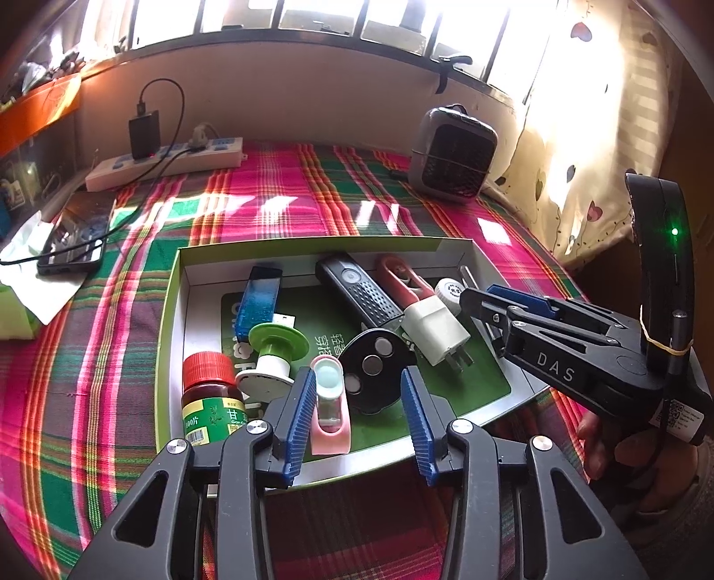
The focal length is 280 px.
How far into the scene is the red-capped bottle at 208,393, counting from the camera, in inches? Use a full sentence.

Measured from the camera, the red-capped bottle at 208,393 is 4.0 inches away.

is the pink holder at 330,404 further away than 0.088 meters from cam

Yep

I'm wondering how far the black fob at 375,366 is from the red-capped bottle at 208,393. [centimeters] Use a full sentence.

The straight-line distance between the red-capped bottle at 208,393 and the black fob at 375,366 is 8.5 centimeters.

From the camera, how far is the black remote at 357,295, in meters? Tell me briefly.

The black remote at 357,295 sits 0.172 meters from the camera.

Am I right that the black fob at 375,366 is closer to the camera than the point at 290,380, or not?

Nope

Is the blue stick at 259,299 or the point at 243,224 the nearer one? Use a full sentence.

Between the point at 243,224 and the blue stick at 259,299, the nearer to the camera turns out to be the blue stick at 259,299.

